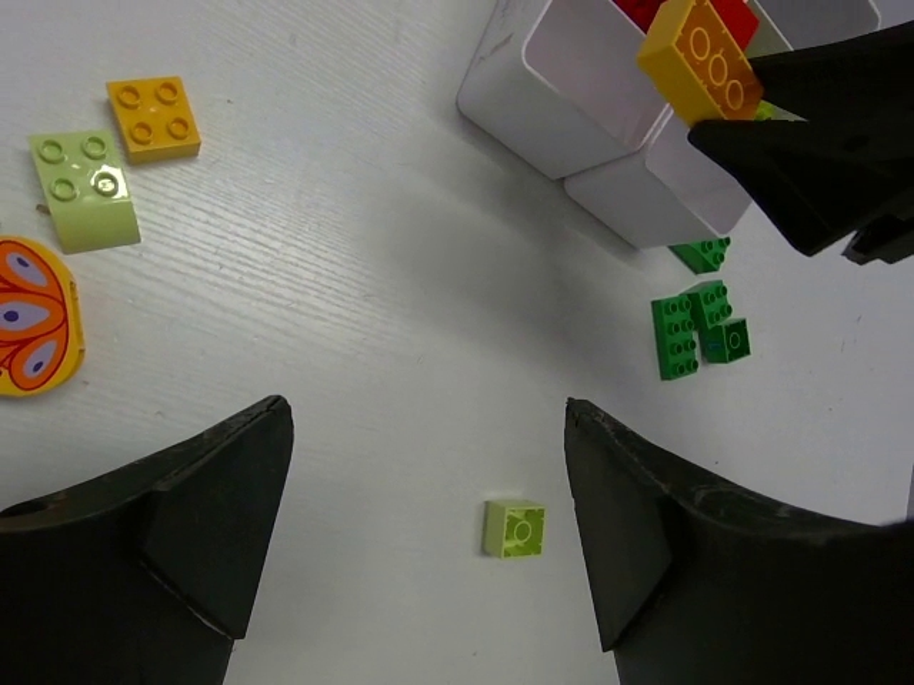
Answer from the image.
To keep the dark green lego located at (724,343) in the shot while discarding one half, right or left, which half goes?
left
If this image loads line by line from the top down, which of the green brick located at (516,521) or the dark green lego located at (724,343) appears on screen first?
the dark green lego
Would the right arm have the shorter reach to the dark green lego located at (724,343), if arms stood at the photo's left and right edges?
yes
Scanning upward from the bottom edge of the image, which of the green brick located at (516,521) or the dark green lego located at (724,343) do you hit last?
the dark green lego
